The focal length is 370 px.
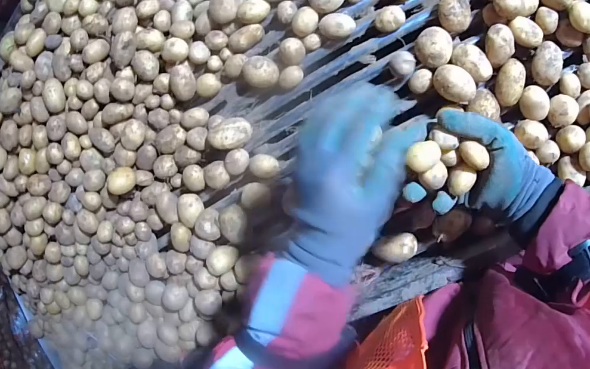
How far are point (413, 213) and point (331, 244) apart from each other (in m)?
0.216

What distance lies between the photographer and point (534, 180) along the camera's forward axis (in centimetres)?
30.9

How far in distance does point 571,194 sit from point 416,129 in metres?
0.169

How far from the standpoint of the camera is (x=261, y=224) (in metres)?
0.558

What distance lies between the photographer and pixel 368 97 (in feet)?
1.013

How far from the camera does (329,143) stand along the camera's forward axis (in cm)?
30.1

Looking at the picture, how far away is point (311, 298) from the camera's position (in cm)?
29.8

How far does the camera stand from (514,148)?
0.303 metres

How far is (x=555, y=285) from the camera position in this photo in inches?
11.60

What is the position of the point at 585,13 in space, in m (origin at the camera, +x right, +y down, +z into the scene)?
(0.352, -0.222, 0.310)

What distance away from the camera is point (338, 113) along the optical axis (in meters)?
0.303

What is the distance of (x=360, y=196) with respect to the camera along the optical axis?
29.8 cm

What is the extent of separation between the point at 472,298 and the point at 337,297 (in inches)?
6.53

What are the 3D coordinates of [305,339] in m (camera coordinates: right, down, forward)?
(0.009, 0.134, 0.299)

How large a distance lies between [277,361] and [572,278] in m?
0.300

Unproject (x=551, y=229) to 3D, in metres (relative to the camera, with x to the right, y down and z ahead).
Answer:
(0.242, 0.039, 0.284)
